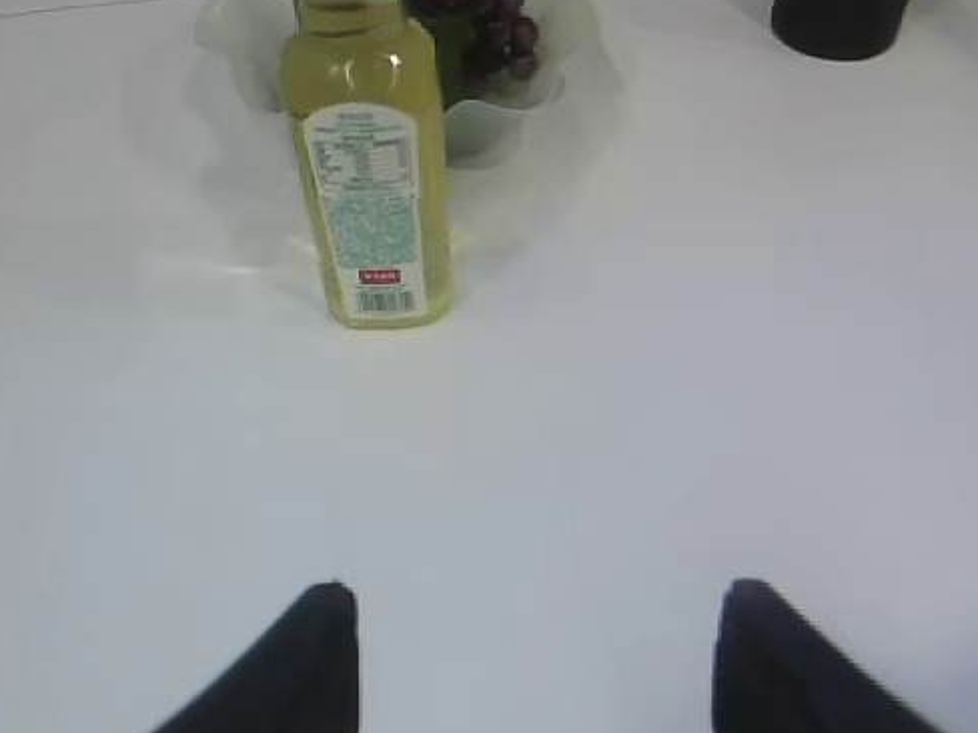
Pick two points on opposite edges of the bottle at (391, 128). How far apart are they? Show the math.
Actual span ~ 6.0 cm
Edge pixels: (294, 143), (444, 120)
Apparent span = sqrt((444 - 294)**2 + (143 - 120)**2) = 152 px
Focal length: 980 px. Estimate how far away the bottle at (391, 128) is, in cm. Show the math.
Depth = focal length * actual span / apparent span = 980 * 6.0 / 152 = 38.7 cm
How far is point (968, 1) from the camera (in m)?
0.653
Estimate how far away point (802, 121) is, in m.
0.574
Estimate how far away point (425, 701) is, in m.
0.357
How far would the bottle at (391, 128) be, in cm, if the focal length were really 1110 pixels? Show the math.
Depth = focal length * actual span / apparent span = 1110 * 6.0 / 152 = 43.8 cm
